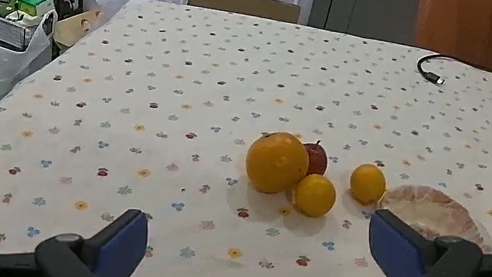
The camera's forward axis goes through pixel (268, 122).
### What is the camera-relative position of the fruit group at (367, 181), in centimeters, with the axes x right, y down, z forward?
6.9, 4.3, 27.4

